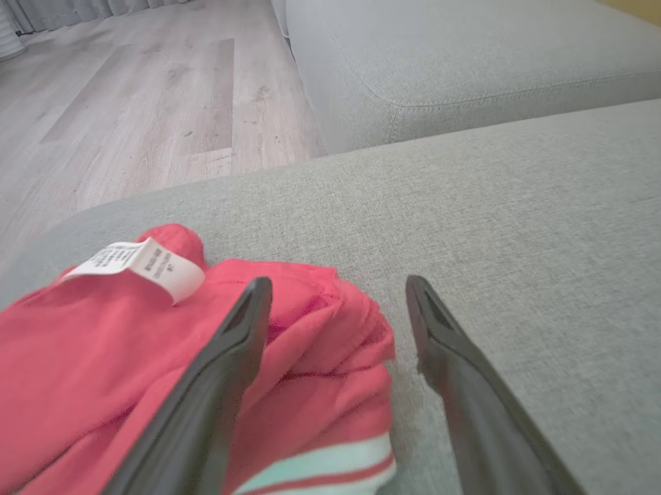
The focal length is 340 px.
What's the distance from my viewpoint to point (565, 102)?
447 mm
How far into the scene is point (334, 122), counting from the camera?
608 mm
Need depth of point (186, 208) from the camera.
265 mm
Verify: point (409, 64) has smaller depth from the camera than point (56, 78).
Yes
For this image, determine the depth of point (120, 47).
2024 mm
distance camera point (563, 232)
189 mm
